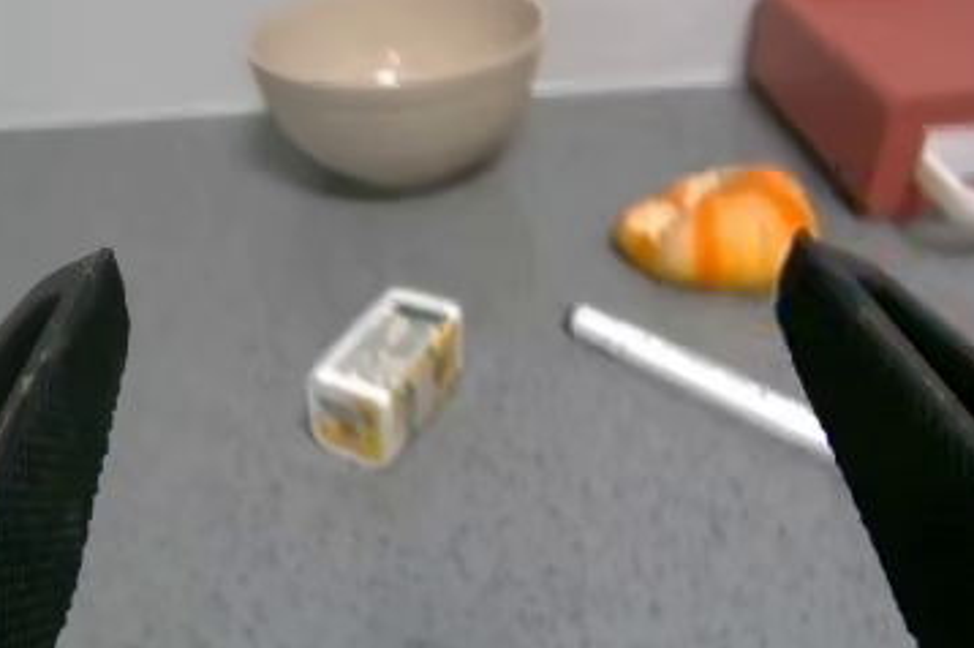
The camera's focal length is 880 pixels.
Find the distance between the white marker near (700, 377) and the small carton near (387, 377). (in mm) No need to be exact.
148
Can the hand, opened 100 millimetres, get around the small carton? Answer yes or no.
Yes
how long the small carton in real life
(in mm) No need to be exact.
90
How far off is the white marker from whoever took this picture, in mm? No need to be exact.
408
